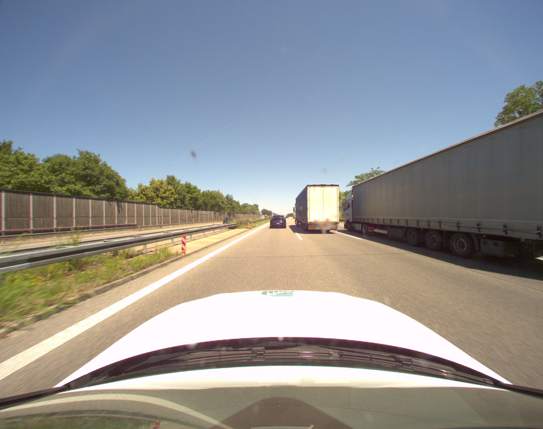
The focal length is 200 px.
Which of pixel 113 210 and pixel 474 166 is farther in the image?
pixel 113 210

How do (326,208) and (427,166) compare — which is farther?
(326,208)

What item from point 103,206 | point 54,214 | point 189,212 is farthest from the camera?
point 189,212

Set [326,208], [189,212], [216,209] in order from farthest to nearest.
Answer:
1. [216,209]
2. [189,212]
3. [326,208]

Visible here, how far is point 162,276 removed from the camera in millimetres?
5068

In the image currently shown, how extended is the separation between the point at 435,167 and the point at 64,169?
43.6 metres

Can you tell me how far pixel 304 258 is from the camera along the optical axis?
7.11 metres

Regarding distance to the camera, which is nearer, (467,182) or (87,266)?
(87,266)

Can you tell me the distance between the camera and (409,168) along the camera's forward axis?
998 centimetres

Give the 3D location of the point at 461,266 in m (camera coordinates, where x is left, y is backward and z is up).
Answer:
(-5.26, -5.73, -1.49)

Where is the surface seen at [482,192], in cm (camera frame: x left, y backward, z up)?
(-642, -631, 65)

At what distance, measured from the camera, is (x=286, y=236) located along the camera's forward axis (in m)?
14.2

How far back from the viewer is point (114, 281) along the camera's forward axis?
14.4ft

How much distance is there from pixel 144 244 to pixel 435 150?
11.9 metres

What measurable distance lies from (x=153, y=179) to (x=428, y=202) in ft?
172

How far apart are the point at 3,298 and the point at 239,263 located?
449cm

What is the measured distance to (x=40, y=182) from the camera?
23863 mm

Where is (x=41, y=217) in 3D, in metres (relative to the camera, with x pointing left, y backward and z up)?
(24.01, -20.88, -0.43)

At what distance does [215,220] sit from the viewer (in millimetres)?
76125

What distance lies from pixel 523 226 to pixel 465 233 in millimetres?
1795

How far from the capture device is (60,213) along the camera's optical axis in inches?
894

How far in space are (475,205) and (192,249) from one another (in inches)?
406

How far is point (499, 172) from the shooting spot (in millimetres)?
5811
